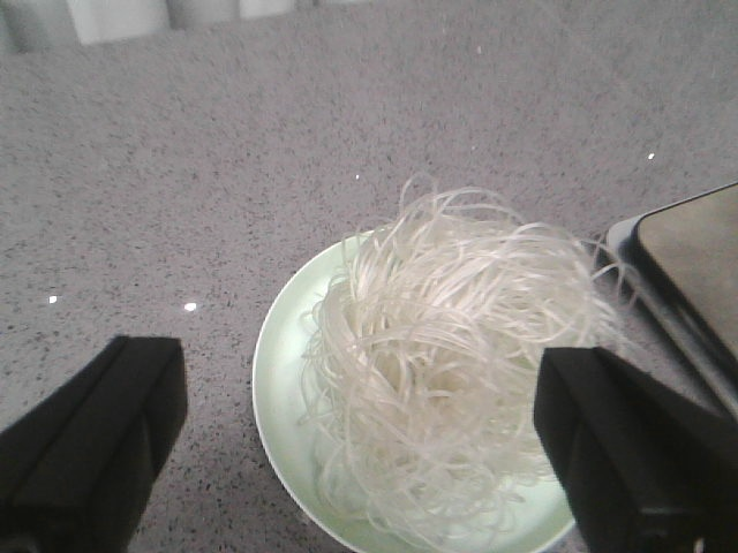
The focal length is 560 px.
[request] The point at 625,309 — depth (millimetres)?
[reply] about 348 millimetres
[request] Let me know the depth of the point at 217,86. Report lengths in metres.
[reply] about 0.437 metres
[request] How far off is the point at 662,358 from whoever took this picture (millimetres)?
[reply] about 331 millimetres
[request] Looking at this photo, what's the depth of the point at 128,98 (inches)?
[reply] about 16.6 inches
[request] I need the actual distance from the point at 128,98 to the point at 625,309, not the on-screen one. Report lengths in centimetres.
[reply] about 37.3 centimetres
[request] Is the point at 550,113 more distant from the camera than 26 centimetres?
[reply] yes
